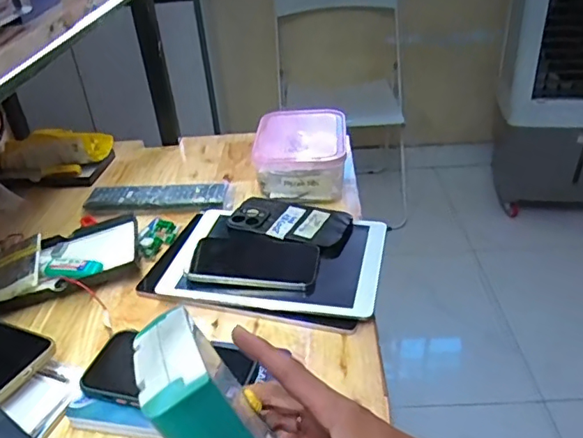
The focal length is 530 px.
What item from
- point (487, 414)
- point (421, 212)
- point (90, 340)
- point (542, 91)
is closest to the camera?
point (90, 340)

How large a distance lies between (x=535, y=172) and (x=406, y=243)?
1.798 ft

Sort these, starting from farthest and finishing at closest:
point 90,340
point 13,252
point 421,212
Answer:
1. point 421,212
2. point 13,252
3. point 90,340

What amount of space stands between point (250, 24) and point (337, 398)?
1868mm

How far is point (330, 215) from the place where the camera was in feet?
2.169

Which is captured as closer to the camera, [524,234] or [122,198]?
[122,198]

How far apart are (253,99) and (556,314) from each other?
4.754ft

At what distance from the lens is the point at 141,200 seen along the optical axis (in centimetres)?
74.4

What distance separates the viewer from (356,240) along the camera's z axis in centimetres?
63.4

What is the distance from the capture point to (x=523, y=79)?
169.0 centimetres

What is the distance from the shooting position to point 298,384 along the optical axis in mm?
343

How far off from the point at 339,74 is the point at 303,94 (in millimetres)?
182

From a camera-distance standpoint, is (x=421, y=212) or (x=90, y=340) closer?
(x=90, y=340)

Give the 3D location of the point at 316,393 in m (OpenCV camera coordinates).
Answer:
(0.016, 0.112, 0.341)

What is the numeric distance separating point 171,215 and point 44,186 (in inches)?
9.57

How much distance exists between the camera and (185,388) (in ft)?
0.838

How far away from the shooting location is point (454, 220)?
186.8cm

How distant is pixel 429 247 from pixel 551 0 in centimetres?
84.9

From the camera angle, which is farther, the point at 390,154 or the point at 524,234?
the point at 390,154

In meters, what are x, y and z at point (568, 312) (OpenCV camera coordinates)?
(0.958, 0.324, 1.838)

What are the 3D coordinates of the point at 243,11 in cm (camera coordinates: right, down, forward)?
(-17.8, -76.0, 195.0)

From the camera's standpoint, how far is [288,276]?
593 mm

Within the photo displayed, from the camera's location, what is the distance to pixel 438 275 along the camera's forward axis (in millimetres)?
1888
